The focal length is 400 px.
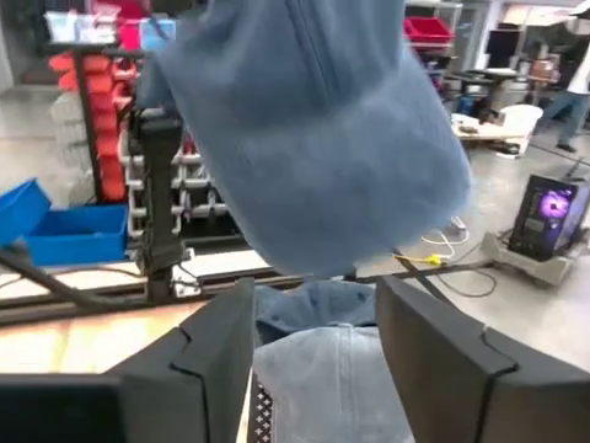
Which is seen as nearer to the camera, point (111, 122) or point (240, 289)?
point (240, 289)

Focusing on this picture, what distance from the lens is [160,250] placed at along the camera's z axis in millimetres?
783

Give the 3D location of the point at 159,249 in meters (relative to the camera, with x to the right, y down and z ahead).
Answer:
(-0.271, 0.055, 0.779)

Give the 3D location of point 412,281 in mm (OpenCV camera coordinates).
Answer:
(723, 370, 2499)

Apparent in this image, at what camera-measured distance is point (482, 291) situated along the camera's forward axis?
2.464m

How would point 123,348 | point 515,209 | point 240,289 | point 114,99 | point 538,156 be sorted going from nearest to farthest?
point 240,289, point 123,348, point 114,99, point 515,209, point 538,156

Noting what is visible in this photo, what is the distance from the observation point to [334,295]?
0.534 m

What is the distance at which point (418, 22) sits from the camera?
17.432 feet

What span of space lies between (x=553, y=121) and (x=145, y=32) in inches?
220.12

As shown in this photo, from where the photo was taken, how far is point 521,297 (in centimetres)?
243.0

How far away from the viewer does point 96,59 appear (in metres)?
2.420

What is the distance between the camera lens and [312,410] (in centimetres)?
37.8

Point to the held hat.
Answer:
(311,123)

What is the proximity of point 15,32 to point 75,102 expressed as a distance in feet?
11.232

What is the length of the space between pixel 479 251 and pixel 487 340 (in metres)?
3.070

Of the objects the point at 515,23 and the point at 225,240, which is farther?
the point at 515,23

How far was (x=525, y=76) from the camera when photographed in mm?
5229

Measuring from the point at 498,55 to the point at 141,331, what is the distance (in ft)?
19.125
